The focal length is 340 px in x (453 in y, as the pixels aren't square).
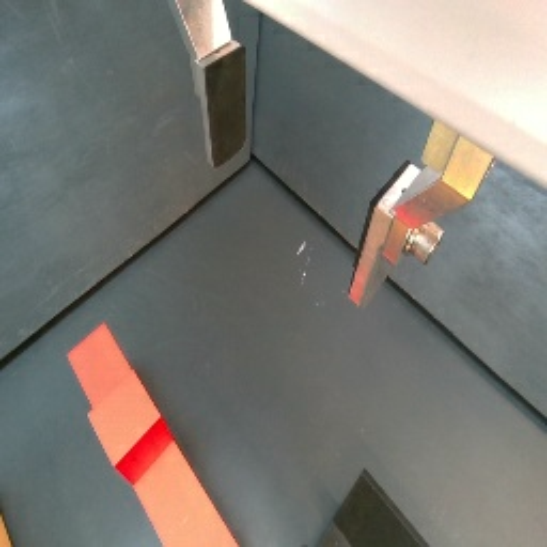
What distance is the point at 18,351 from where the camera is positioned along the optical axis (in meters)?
0.315

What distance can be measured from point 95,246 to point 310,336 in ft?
0.749

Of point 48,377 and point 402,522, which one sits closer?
point 402,522

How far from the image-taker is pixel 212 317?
1.100 feet

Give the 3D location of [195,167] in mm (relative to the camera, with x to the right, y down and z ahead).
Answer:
(-84, -95, 393)

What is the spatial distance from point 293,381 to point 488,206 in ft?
0.674

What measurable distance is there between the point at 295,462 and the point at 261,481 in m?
0.030

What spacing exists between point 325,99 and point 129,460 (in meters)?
0.323

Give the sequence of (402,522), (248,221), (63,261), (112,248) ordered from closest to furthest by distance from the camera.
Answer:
(402,522)
(63,261)
(112,248)
(248,221)

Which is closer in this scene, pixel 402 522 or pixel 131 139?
pixel 402 522

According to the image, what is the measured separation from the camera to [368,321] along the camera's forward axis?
333mm

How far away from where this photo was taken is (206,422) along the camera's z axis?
0.940 ft

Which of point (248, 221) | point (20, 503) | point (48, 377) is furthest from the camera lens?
point (248, 221)

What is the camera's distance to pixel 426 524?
25.2cm

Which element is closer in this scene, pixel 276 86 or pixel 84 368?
pixel 84 368

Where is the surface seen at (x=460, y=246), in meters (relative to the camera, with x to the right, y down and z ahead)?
(0.179, -0.020, 0.308)

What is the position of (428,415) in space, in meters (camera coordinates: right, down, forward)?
(0.141, 0.092, 0.290)

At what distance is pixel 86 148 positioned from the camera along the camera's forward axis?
1.089 feet

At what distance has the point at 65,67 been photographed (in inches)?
12.58

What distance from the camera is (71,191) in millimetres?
326

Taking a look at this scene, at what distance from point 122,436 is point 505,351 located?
312 millimetres

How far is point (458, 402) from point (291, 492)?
0.161m

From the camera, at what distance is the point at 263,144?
43.2 centimetres
